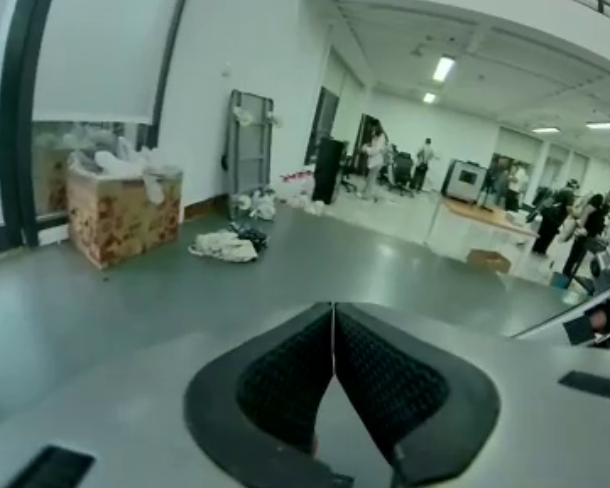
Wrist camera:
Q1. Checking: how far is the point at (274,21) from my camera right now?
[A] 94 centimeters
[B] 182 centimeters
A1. [B] 182 centimeters

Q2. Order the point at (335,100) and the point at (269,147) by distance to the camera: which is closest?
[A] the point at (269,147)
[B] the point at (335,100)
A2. [A] the point at (269,147)

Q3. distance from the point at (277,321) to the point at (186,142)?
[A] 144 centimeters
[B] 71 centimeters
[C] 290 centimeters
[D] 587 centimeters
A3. [A] 144 centimeters

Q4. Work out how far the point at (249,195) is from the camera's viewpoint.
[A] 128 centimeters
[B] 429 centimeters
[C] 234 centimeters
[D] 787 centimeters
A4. [C] 234 centimeters

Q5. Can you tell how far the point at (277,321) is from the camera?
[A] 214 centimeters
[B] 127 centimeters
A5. [B] 127 centimeters

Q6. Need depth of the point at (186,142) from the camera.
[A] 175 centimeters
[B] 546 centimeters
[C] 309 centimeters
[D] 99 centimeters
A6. [A] 175 centimeters

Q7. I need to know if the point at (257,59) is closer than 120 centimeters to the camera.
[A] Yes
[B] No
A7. [B] No

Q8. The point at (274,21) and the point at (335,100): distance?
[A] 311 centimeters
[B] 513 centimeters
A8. [A] 311 centimeters

